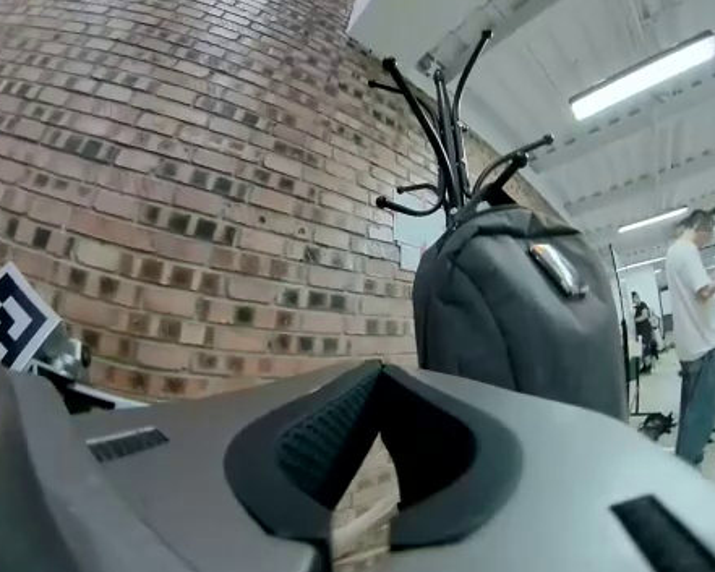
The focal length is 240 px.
Q: Say how much deeper pixel (x=537, y=164) sits than pixel (x=224, y=295).
A: 1.33 metres
Q: Say how much deeper pixel (x=474, y=88) sits than pixel (x=244, y=161).
A: 0.72 metres
Q: Say how much deeper pixel (x=592, y=226) sits than pixel (x=485, y=83).
A: 1.31 metres
Q: how far away is pixel (x=556, y=328) from the camera in this shot
A: 0.16 metres
Q: Find the distance between pixel (x=474, y=88) and pixel (x=537, y=164).
A: 1.17 metres
